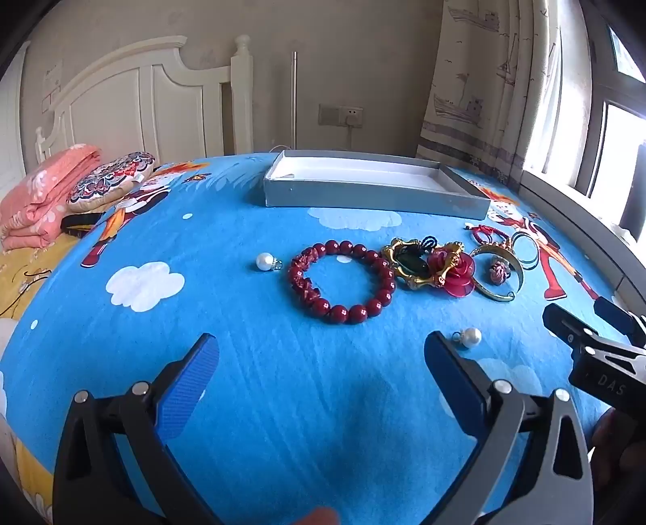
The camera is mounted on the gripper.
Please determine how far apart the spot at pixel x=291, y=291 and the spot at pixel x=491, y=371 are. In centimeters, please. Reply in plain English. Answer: Measured point to point, the spot at pixel x=291, y=291 and the spot at pixel x=491, y=371 are 14.9 cm apart.
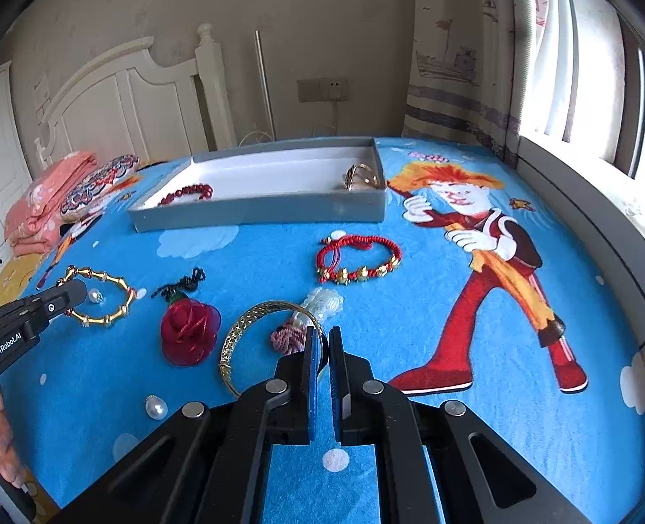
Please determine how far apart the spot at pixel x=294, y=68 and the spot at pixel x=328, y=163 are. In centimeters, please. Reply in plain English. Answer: Measured point to point, the spot at pixel x=294, y=68 and the spot at pixel x=328, y=163 are 68.2 cm apart.
